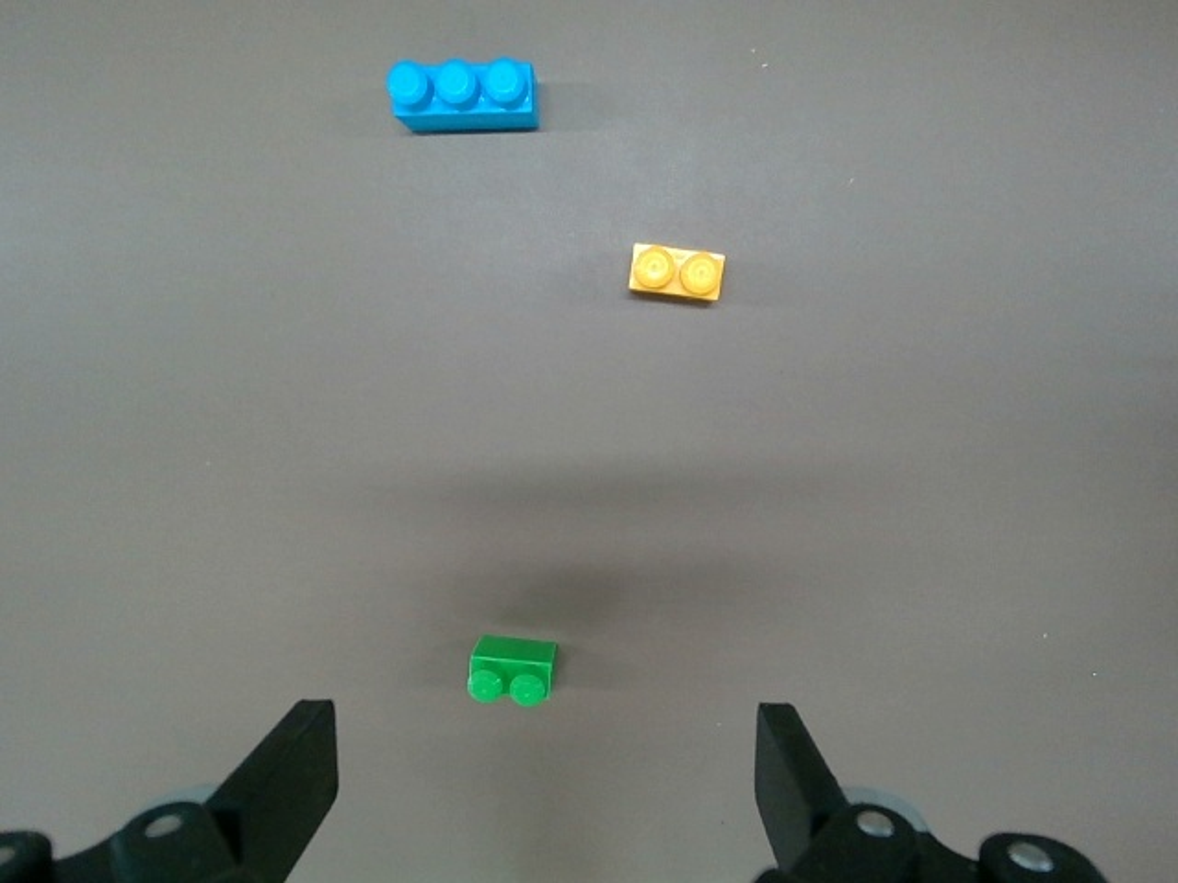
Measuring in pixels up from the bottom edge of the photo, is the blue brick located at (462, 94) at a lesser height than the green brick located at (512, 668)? no
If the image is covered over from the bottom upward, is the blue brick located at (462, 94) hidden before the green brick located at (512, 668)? no
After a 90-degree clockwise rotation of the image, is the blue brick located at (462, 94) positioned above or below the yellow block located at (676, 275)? above
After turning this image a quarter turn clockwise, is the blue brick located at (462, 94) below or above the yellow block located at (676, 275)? above
